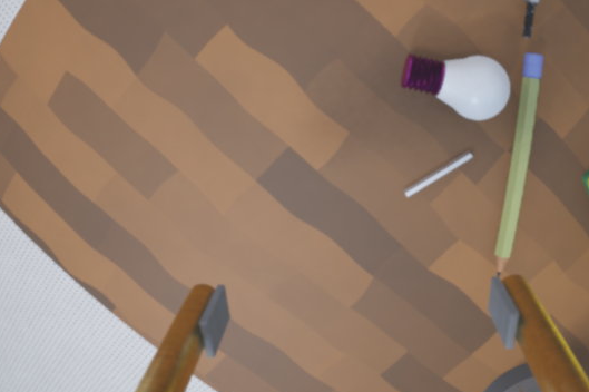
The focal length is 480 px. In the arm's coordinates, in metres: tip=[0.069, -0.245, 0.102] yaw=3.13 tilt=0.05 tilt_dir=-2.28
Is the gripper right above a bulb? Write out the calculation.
Bulb: at (460, 84)
Spot straight below the gripper: (348, 182)
Offset right in the image ≈ 0.051 m
Offset up in the image ≈ 0.051 m
Image right, in the arm's axes = (cos(yaw), sin(yaw)) = (cos(3.13), sin(3.13)) = (-1.000, 0.012)
Image up, in the arm's axes = (-sin(yaw), cos(yaw)) = (-0.012, -1.000)
Move = offset right × image right + offset up × image up = 0.051 × (-1.000, 0.012) + 0.051 × (-0.012, -1.000) = (-0.052, -0.050) m
Goal = tip + move = (0.069, -0.245) + (-0.052, -0.050) = (0.017, -0.295) m
Distance to move = √((-0.052)² + (-0.050)²) = 0.072 m
Lined up (within 0.02 m)? 0.072 ≥ 0.02, so no
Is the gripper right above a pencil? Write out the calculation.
Pencil: at (519, 157)
Spot straight below the gripper: (348, 182)
Offset right in the image ≈ 0.088 m
Offset up in the image ≈ 0.012 m
Image right, in the arm's axes = (cos(yaw), sin(yaw)) = (cos(3.13), sin(3.13)) = (-1.000, 0.012)
Image up, in the arm's axes = (-sin(yaw), cos(yaw)) = (-0.012, -1.000)
Move = offset right × image right + offset up × image up = 0.088 × (-1.000, 0.012) + 0.012 × (-0.012, -1.000) = (-0.088, -0.011) m
Goal = tip + move = (0.069, -0.245) + (-0.088, -0.011) = (-0.019, -0.256) m
Distance to move = √((-0.088)² + (-0.011)²) = 0.089 m
Lined up (within 0.02 m)? 0.089 ≥ 0.02, so no
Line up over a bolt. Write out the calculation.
Bolt: at (529, 13)
Spot straight below the gripper: (348, 182)
Offset right in the image ≈ 0.093 m
Offset up in the image ≈ 0.084 m
Image right, in the arm's axes = (cos(yaw), sin(yaw)) = (cos(3.13), sin(3.13)) = (-1.000, 0.012)
Image up, in the arm's axes = (-sin(yaw), cos(yaw)) = (-0.012, -1.000)
Move = offset right × image right + offset up × image up = 0.093 × (-1.000, 0.012) + 0.084 × (-0.012, -1.000) = (-0.094, -0.083) m
Goal = tip + move = (0.069, -0.245) + (-0.094, -0.083) = (-0.025, -0.328) m
Distance to move = √((-0.094)² + (-0.083)²) = 0.125 m
Lined up before moving (within 0.02 m)? 0.125 ≥ 0.02, so no
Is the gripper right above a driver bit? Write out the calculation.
Driver bit: at (438, 174)
Spot straight below the gripper: (348, 182)
Offset right in the image ≈ 0.046 m
Offset up in the image ≈ 0.004 m
Image right, in the arm's axes = (cos(yaw), sin(yaw)) = (cos(3.13), sin(3.13)) = (-1.000, 0.012)
Image up, in the arm's axes = (-sin(yaw), cos(yaw)) = (-0.012, -1.000)
Move = offset right × image right + offset up × image up = 0.046 × (-1.000, 0.012) + 0.004 × (-0.012, -1.000) = (-0.046, -0.003) m
Goal = tip + move = (0.069, -0.245) + (-0.046, -0.003) = (0.023, -0.248) m
Distance to move = √((-0.046)² + (-0.003)²) = 0.046 m
Lined up (within 0.02 m)? 0.046 ≥ 0.02, so no
